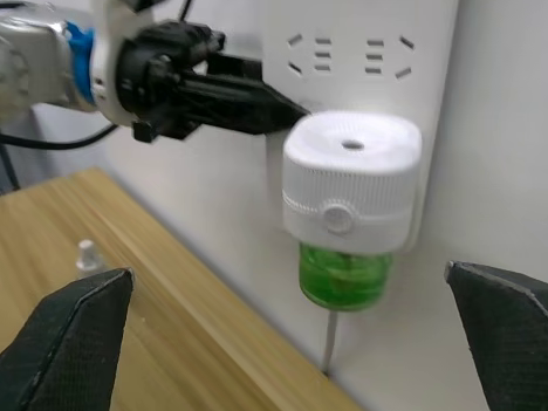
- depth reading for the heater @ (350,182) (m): 0.176
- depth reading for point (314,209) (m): 0.185
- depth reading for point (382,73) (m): 0.216
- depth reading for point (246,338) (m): 0.437
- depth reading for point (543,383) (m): 0.071
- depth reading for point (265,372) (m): 0.406
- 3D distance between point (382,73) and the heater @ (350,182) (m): 0.068
